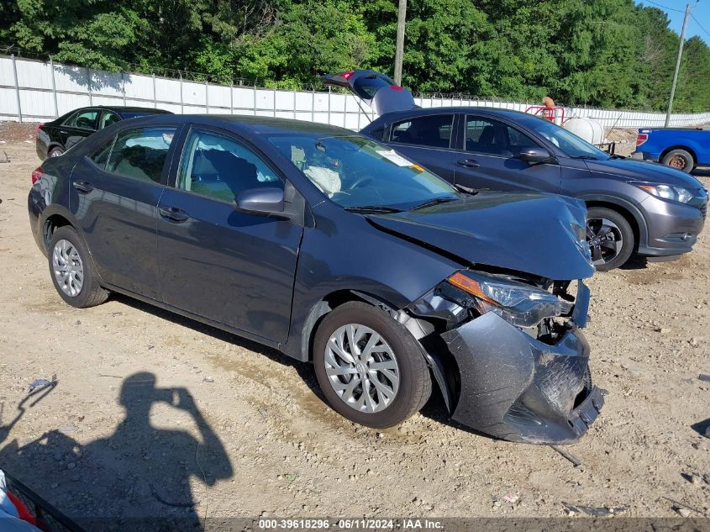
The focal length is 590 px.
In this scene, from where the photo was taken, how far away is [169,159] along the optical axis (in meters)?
4.29

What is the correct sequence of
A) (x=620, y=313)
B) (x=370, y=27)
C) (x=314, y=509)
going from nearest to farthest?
(x=314, y=509), (x=620, y=313), (x=370, y=27)

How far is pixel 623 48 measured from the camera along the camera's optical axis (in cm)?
5953

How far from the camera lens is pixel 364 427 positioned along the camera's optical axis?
137 inches

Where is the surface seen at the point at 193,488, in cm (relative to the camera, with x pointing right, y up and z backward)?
(-79, -109, -287)

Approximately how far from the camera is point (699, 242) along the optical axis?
341 inches

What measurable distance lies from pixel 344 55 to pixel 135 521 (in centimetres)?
3219

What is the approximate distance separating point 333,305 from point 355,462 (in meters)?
0.93

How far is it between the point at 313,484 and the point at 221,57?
3020cm

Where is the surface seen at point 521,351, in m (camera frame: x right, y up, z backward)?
(0.85, -0.44, -2.98)

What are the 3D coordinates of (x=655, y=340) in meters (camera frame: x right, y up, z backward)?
(2.53, -0.63, -4.92)

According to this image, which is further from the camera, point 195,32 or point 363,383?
point 195,32

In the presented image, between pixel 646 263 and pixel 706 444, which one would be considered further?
pixel 646 263

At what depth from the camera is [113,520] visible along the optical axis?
2.63m

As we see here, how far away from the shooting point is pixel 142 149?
455 centimetres

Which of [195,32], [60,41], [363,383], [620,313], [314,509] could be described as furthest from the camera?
[195,32]

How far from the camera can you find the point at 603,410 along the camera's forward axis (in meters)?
3.75

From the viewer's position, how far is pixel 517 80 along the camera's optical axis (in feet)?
146

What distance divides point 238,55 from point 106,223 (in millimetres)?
27740

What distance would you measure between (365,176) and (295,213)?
712 millimetres

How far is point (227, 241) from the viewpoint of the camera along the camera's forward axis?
150 inches

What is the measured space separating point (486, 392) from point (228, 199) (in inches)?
82.1

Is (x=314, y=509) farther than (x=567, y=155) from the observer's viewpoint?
No
